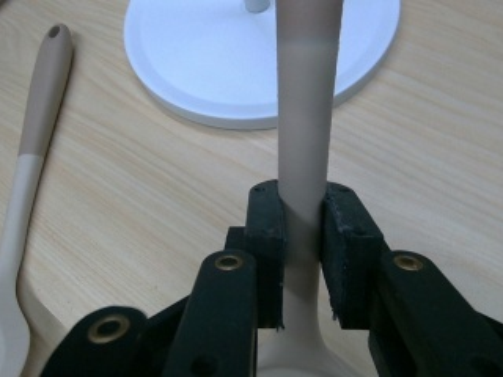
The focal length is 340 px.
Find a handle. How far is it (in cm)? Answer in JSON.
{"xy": [51, 66], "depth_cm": 24.9}
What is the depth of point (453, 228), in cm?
19.0
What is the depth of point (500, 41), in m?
0.233
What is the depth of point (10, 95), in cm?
26.4
